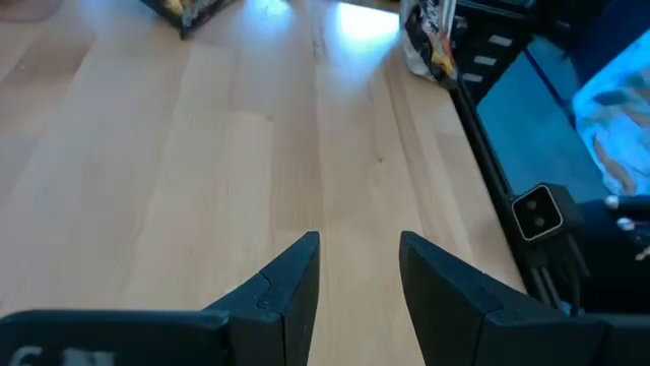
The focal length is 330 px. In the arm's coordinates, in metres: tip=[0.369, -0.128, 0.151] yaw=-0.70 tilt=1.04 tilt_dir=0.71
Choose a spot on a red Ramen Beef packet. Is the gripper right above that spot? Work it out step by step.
Red Ramen Beef packet: pixel (425, 14)
Going straight down, the gripper lands at: (283, 349)
Error right in the image ≈ 0.134 m
Error up in the image ≈ 0.377 m
Image right, in the arm's axes = (cos(yaw), sin(yaw)) = (cos(-0.70), sin(-0.70)) = (0.765, -0.644)
Image up, in the arm's axes = (-sin(yaw), cos(yaw)) = (0.644, 0.765)
Move = error right * image right + error up * image up = 0.134 * (0.765, -0.644) + 0.377 * (0.644, 0.765) = (0.345, 0.202) m
New position = tip + move = (0.369, -0.128) + (0.345, 0.202) = (0.714, 0.074) m
Length of the move = sqrt(0.345^2 + 0.202^2) = 0.400 m
Lined up (within 0.02 m)? 0.400 >= 0.02, so no
